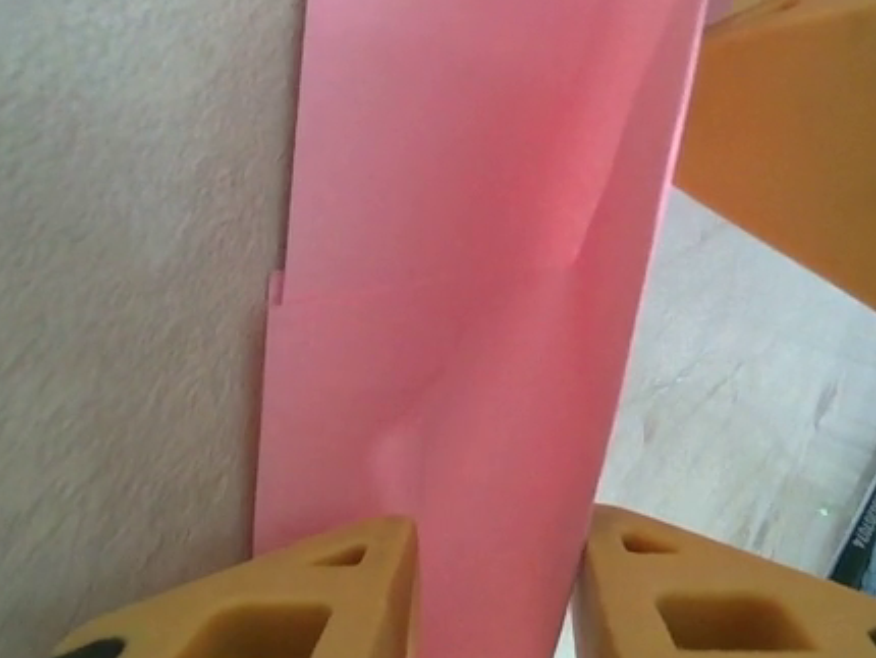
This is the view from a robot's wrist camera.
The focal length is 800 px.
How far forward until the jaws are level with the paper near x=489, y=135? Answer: 2.9 cm.
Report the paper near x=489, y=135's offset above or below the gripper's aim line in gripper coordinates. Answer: 4.0 cm up.
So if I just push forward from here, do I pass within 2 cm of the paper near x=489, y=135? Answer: Nope.
